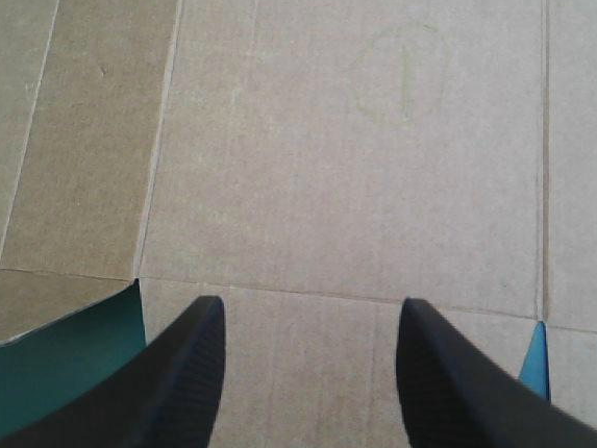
distance camera to point column 244, row 69 (cm): 27.0
closer: point column 173, row 52 or point column 470, row 198: point column 470, row 198
depth reading for point column 141, row 175 (cm): 27.1
point column 82, row 340 range from camera (cm): 25.9
point column 393, row 162 / point column 244, row 69 distance (cm): 9.5
